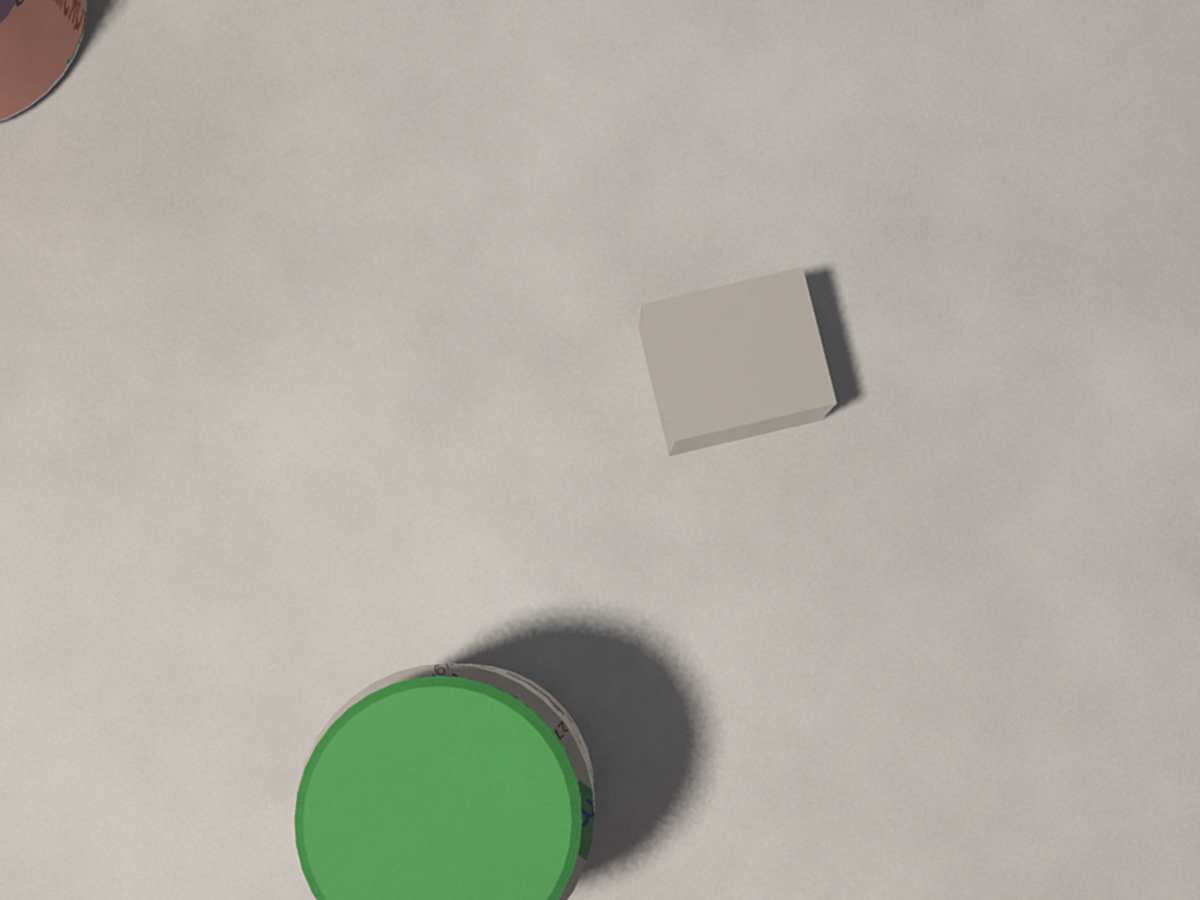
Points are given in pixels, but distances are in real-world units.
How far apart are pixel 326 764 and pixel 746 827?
0.463 feet

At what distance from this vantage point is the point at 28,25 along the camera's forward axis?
48.4 centimetres

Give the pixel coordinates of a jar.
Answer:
(446, 791)

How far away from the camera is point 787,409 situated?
0.481 metres

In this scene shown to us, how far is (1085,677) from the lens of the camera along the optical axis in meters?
0.509

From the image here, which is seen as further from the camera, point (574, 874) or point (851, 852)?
point (851, 852)

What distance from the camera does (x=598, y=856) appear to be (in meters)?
0.504

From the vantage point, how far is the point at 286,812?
0.505 metres

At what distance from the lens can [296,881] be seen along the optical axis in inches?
19.81

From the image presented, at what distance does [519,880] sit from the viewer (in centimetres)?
39.7

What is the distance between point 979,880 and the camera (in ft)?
1.652

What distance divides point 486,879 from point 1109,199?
0.799ft

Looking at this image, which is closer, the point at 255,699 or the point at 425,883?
the point at 425,883

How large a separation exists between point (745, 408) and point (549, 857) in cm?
12.9

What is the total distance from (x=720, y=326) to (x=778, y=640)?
8.2 centimetres

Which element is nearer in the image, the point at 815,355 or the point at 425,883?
the point at 425,883

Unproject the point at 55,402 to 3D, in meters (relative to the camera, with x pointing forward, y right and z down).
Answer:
(0.515, -0.136, -0.012)

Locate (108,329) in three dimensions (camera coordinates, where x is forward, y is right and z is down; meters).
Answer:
(0.517, -0.123, -0.030)
